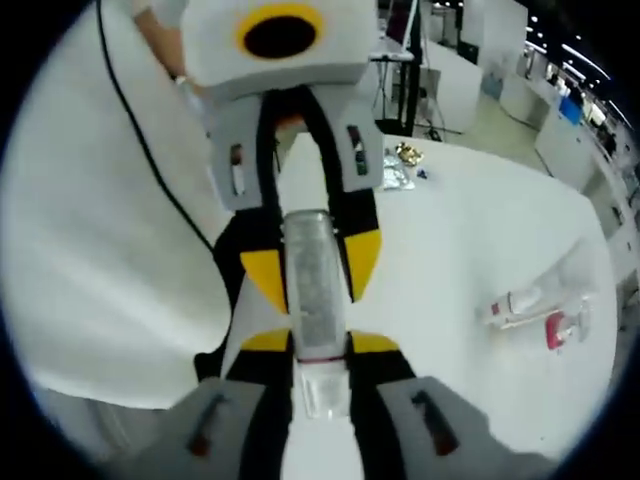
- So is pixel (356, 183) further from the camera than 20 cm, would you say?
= No.
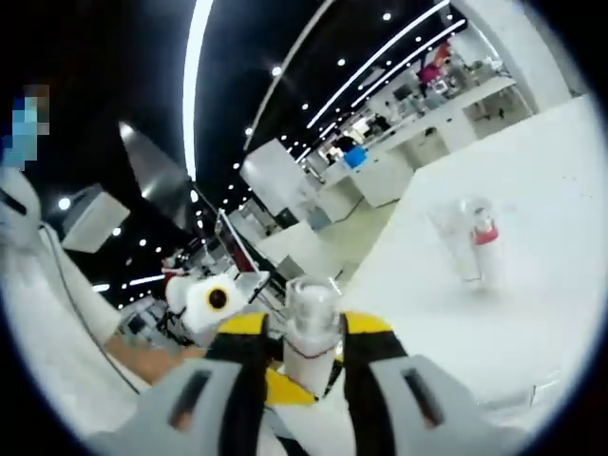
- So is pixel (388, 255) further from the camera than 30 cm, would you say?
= Yes.
